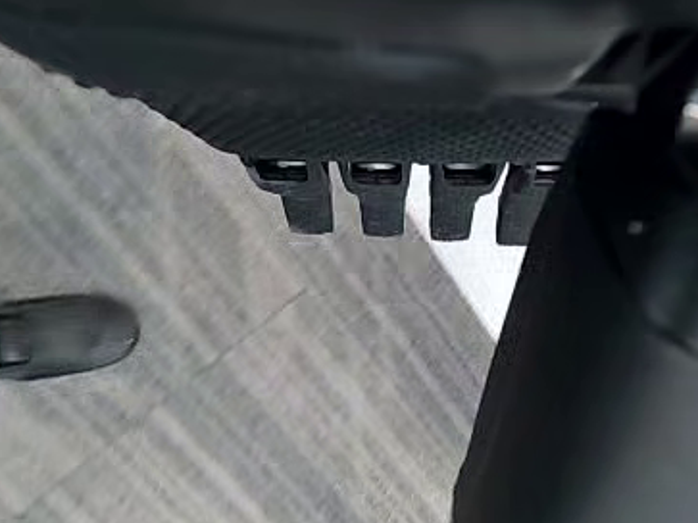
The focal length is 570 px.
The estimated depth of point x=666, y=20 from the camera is 4.6 centimeters.
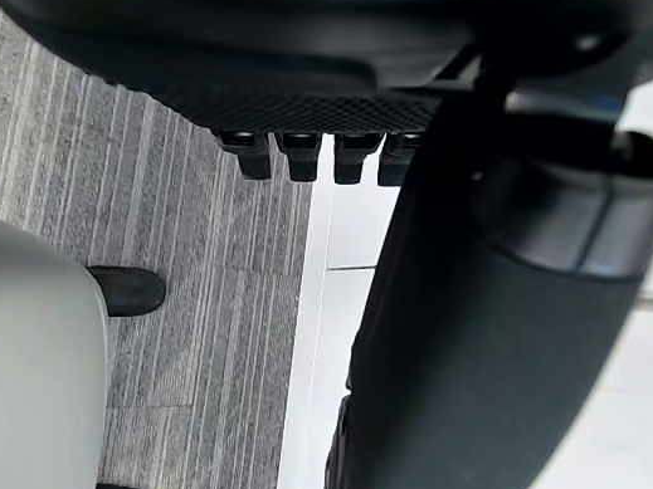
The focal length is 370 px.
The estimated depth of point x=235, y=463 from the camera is 58.5 centimeters.
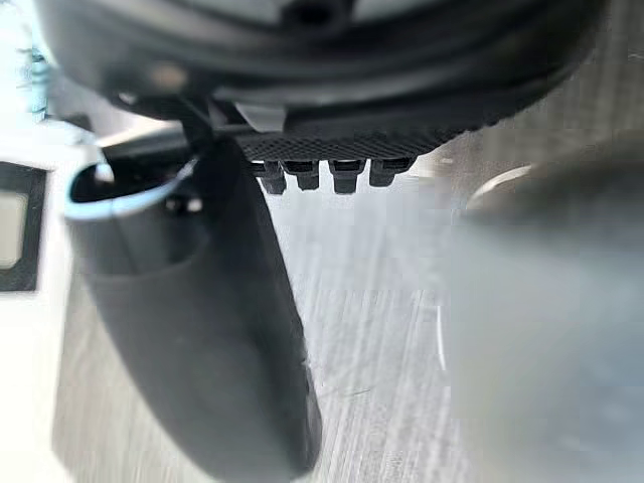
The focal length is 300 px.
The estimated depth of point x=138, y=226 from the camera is 4.7 centimeters.
